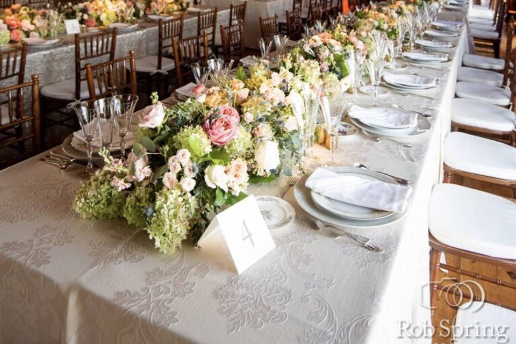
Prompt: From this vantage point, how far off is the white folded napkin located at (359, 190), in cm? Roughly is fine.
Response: Its depth is about 178 cm.

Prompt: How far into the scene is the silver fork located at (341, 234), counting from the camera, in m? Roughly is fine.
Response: Looks like 1.63 m.

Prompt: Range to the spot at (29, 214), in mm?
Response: It's 1683 mm away.

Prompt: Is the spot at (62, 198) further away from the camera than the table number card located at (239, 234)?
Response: Yes.

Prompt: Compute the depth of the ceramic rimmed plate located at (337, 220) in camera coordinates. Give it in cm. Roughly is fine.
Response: The ceramic rimmed plate located at (337, 220) sits about 168 cm away.

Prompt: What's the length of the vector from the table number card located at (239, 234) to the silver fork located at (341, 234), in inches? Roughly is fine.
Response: Around 11 in, point to point.

